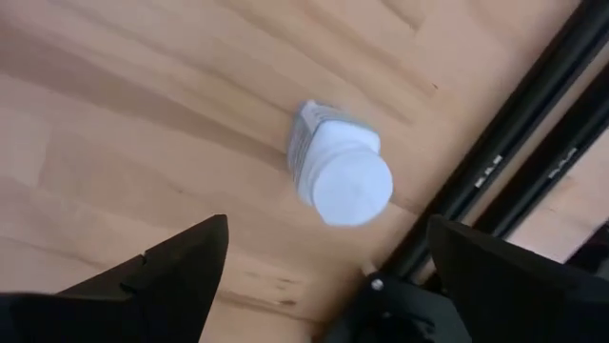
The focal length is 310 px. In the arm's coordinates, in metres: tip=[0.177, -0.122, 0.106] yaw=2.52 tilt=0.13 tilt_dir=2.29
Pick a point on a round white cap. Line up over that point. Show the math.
Round white cap: at (352, 190)
Going straight down, the gripper lands at: (313, 180)
Offset right in the image ≈ 0.018 m
Offset up in the image ≈ -0.005 m
Image right, in the arm's axes = (cos(yaw), sin(yaw)) = (cos(2.52), sin(2.52)) = (-0.813, 0.582)
Image up, in the arm's axes = (-sin(yaw), cos(yaw)) = (-0.582, -0.813)
Move = offset right · image right + offset up · image up = 0.018 · (-0.813, 0.582) + (-0.005) · (-0.582, -0.813) = (-0.012, 0.015) m
Goal = tip + move = (0.177, -0.122) + (-0.012, 0.015) = (0.165, -0.107) m
Length of the move = √((-0.012)² + 0.015²) = 0.019 m
Lined up to begin with (within 0.02 m)? 0.019 < 0.02, so yes
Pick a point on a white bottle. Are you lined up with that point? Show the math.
White bottle: at (341, 172)
Going straight down, the gripper lands at: (313, 180)
Offset right in the image ≈ 0.013 m
Offset up in the image ≈ 0.004 m
Image right, in the arm's axes = (cos(yaw), sin(yaw)) = (cos(2.52), sin(2.52)) = (-0.813, 0.582)
Image up, in the arm's axes = (-sin(yaw), cos(yaw)) = (-0.582, -0.813)
Move = offset right · image right + offset up · image up = 0.013 · (-0.813, 0.582) + 0.004 · (-0.582, -0.813) = (-0.013, 0.004) m
Goal = tip + move = (0.177, -0.122) + (-0.013, 0.004) = (0.164, -0.118) m
Length of the move = √((-0.013)² + 0.004²) = 0.014 m
Lined up (within 0.02 m)? 0.014 < 0.02, so yes
